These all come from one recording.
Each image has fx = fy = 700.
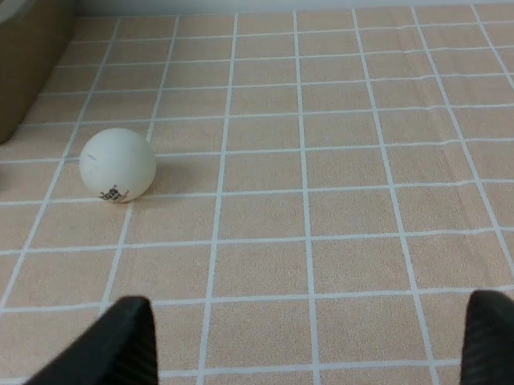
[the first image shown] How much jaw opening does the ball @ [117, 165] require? Roughly 0.040 metres
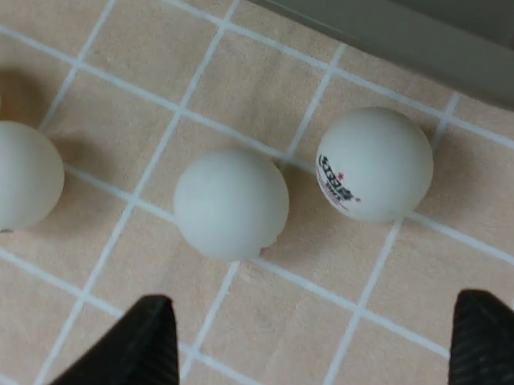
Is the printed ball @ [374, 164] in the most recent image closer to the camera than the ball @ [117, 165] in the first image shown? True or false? True
